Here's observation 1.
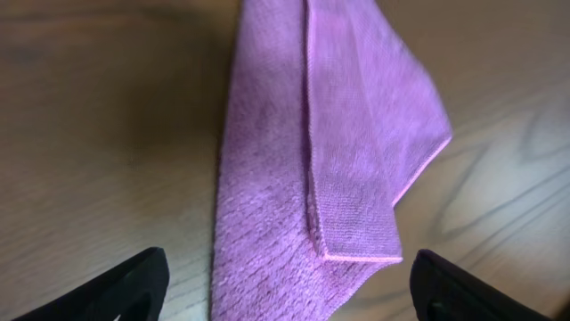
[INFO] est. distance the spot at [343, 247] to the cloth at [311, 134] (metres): 0.078
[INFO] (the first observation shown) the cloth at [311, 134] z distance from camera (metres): 0.199
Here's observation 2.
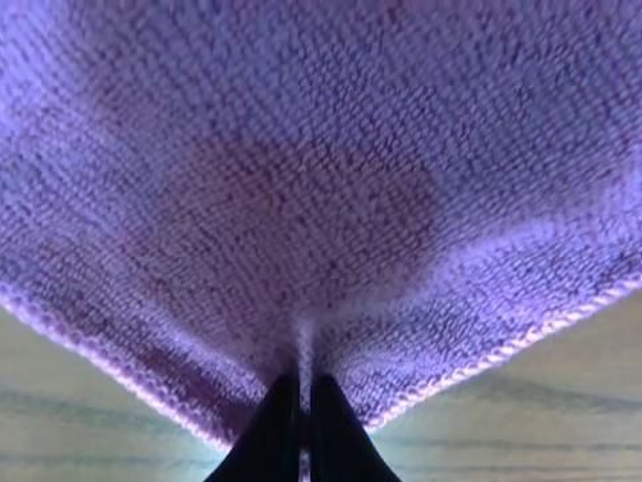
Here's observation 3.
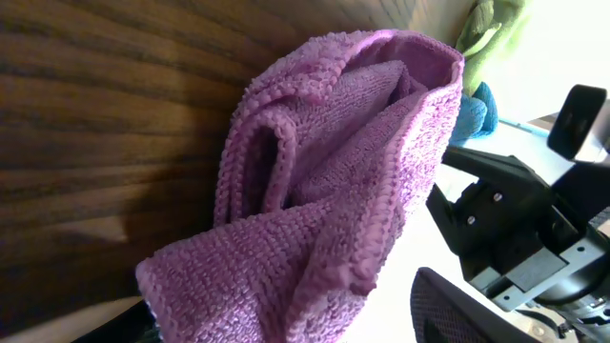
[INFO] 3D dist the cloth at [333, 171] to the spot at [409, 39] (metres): 0.053
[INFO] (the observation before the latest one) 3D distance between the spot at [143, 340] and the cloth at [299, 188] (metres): 0.045
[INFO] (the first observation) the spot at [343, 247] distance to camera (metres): 0.187
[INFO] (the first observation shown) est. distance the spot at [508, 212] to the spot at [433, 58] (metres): 0.161
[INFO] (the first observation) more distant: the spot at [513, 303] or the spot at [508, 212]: spot at [508, 212]
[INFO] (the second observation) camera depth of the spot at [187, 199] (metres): 0.073
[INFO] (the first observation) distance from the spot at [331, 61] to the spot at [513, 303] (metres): 0.180
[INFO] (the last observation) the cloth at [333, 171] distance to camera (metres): 0.083
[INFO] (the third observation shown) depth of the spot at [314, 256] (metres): 0.063
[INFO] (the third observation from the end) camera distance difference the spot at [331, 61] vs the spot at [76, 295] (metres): 0.146
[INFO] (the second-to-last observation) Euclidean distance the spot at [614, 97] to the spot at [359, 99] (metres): 0.041
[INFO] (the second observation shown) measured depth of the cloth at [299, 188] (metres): 0.074
